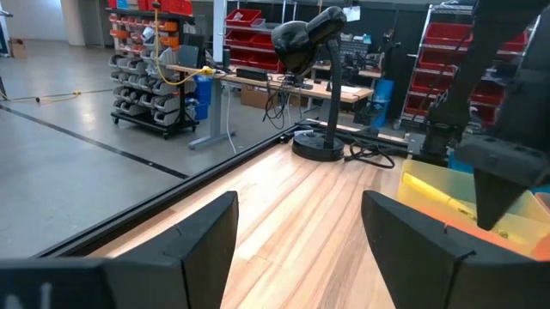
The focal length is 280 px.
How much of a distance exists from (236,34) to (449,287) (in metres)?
5.941

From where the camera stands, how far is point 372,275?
1.066 ft

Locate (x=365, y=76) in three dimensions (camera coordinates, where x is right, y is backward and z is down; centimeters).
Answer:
(145.9, -458.2, -132.8)

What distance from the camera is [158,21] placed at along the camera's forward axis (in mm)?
2697

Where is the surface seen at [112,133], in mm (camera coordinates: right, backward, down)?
(-1825, -3055, -262)

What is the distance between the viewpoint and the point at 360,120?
209.8 centimetres

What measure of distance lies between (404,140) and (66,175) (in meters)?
2.411

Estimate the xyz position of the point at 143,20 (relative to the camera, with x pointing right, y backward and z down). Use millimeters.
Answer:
(-1359, -2811, -1398)

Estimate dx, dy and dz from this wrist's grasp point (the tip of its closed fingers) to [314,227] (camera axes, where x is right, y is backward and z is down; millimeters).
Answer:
(44, -291, 81)

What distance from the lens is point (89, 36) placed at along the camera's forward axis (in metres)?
6.493

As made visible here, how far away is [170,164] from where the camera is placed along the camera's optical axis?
250.1 centimetres

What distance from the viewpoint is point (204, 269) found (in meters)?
0.070

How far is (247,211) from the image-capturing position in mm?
421

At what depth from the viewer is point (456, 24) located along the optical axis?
3.946 metres

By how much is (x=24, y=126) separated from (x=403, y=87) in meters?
5.100

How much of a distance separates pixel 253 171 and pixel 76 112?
13.108ft

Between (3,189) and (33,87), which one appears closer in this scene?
(3,189)

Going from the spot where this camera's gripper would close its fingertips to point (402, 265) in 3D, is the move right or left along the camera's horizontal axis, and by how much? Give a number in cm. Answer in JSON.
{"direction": "right", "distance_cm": 2.6}

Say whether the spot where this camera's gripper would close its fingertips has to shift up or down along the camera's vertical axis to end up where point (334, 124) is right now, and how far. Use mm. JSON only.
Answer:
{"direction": "up", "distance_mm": 94}

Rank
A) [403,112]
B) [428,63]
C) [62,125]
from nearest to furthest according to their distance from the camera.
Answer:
[62,125], [428,63], [403,112]

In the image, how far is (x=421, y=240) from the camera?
0.070m

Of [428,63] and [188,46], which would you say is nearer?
[188,46]

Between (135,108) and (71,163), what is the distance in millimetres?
1100

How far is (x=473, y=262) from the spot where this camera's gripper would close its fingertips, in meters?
0.061

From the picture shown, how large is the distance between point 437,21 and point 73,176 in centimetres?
489.5

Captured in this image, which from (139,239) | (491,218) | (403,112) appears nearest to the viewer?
(491,218)

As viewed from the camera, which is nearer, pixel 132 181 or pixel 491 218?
pixel 491 218
